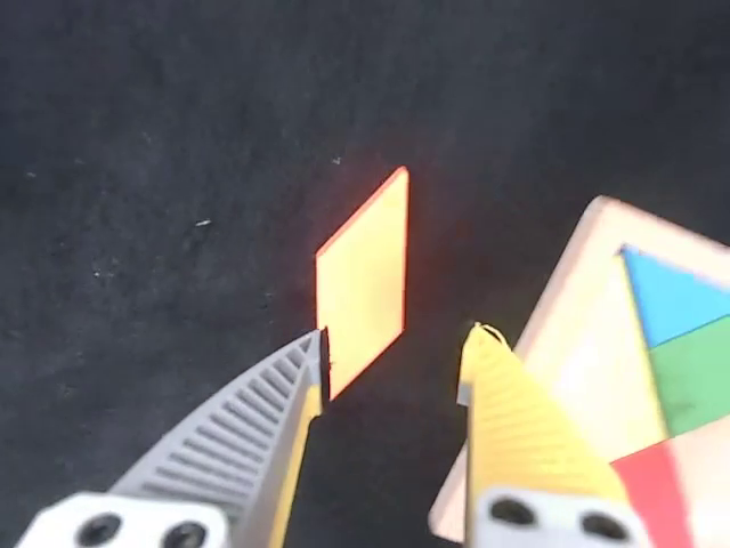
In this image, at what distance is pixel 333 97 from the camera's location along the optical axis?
142mm

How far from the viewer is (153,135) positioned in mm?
139

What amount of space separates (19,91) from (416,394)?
0.460ft

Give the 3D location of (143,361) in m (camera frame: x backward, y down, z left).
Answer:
(-0.155, 0.028, 0.062)

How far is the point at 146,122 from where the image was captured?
13.8cm

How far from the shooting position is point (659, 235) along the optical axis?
16.1 centimetres

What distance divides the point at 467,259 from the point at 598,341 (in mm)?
53

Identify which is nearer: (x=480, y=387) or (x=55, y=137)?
(x=480, y=387)

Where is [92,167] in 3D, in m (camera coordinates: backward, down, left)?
(-0.140, -0.027, 0.070)

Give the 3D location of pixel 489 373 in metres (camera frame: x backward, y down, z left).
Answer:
(-0.109, 0.022, -0.029)

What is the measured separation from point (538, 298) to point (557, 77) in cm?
6.6

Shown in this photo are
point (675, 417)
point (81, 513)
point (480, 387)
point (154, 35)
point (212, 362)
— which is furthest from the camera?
point (675, 417)

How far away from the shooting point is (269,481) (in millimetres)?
85

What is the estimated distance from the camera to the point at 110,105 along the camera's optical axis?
0.137 meters

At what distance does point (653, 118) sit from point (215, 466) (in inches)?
5.96

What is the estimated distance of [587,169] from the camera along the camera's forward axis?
0.155m

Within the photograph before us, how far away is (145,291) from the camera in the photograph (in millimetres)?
150

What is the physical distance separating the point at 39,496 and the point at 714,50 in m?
0.245

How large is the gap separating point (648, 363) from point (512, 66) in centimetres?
10.5

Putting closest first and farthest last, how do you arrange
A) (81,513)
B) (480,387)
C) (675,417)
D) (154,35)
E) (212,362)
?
(81,513)
(480,387)
(154,35)
(212,362)
(675,417)

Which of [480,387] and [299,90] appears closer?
[480,387]

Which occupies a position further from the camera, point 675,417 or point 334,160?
point 675,417

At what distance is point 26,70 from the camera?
0.435ft
